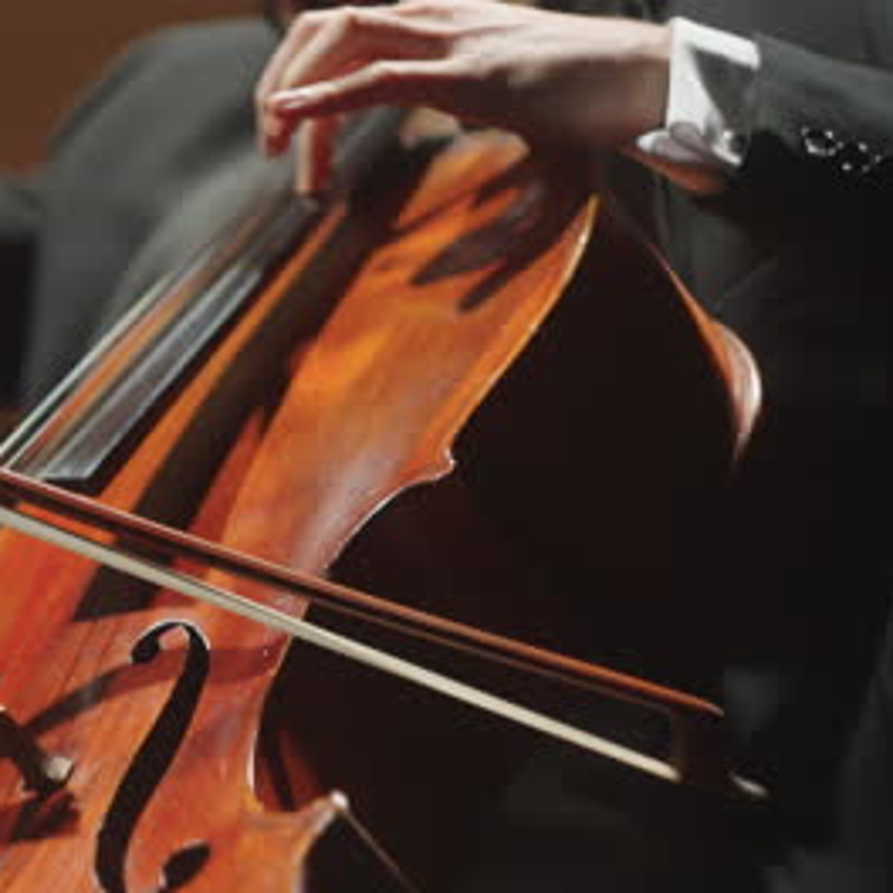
> So how far away from us is the white shirt cuff at pixel (705, 106) in this picture?
~1.24m
> So how far away from us is the spot at pixel (850, 627) in this picture?
~1.26m
> So how far away from us is the spot at pixel (647, 194) in this picture?
~1.37m
> So how far away from us is the spot at pixel (569, 289) in this picture?
~1.22m
> So how far away from us is the spot at pixel (891, 333) in this picture?
~1.27m
> The white shirt cuff at pixel (705, 106) is how far from the spot at pixel (891, 333)?
~0.15m
